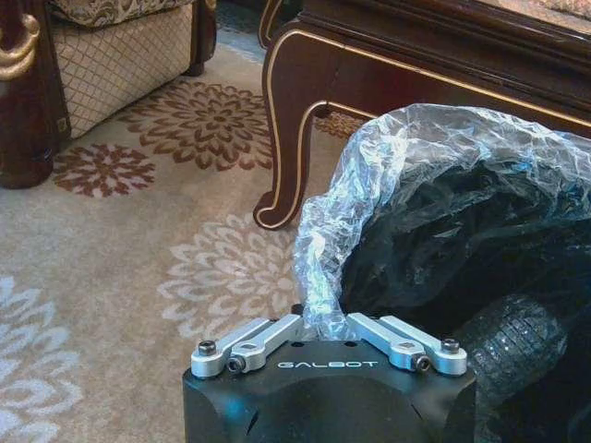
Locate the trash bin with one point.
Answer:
[463, 240]

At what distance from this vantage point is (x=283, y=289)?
722 mm

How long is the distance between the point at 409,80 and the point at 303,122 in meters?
0.19

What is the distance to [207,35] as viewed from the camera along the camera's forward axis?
51.76 inches

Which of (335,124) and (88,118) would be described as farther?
(335,124)

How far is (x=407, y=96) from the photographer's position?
1.955 ft

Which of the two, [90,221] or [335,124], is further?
[335,124]

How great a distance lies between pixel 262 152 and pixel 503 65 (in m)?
0.69

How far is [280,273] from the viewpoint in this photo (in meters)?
0.75

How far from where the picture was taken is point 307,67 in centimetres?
60.3

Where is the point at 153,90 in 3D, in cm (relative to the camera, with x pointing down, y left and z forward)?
(-46.5, 49.4, 121.9)

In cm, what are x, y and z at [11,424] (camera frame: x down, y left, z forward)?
(24.3, 36.2, 45.5)

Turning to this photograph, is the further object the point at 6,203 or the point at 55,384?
the point at 6,203

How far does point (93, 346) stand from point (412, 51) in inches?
25.91

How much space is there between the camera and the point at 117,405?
0.50 meters

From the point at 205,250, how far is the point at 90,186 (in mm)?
311

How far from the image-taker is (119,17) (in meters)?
0.78

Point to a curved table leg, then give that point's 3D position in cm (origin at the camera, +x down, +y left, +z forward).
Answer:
(282, 130), at (-18.5, 3.5, 68.7)

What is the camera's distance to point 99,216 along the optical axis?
0.75m
